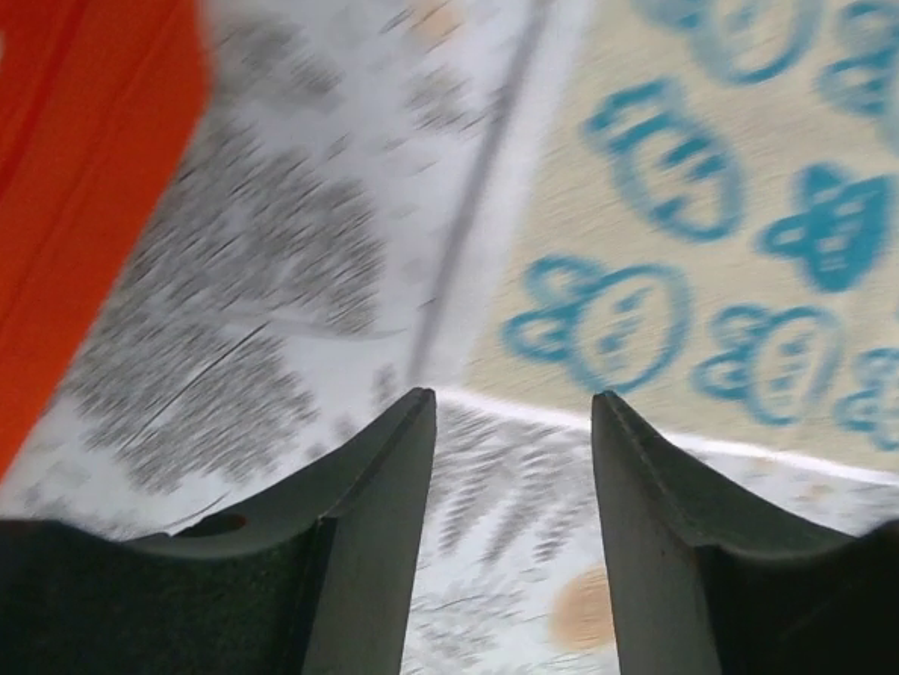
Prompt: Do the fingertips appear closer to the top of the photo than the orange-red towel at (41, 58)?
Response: no

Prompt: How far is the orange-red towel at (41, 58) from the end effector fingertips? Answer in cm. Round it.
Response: 13

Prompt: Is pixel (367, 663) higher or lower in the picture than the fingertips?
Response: lower

